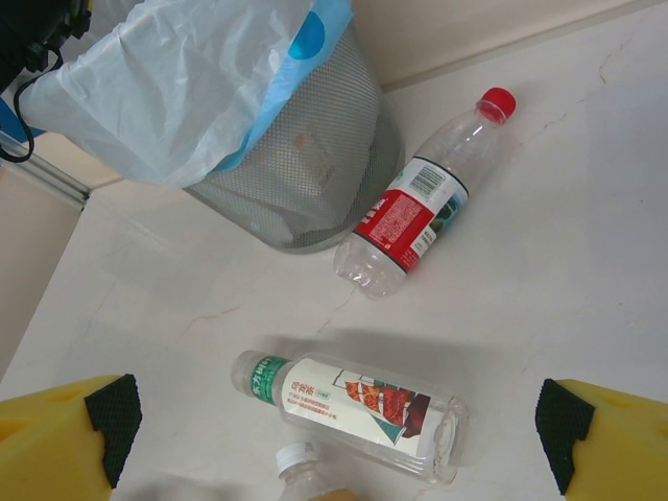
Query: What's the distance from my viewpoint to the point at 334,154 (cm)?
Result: 36.0 cm
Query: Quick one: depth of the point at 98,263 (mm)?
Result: 678 mm
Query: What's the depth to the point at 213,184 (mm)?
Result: 339 mm
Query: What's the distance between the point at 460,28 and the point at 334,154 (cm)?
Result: 26.2 cm
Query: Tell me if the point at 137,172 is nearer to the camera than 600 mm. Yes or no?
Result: yes
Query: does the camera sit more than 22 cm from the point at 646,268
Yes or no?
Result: yes
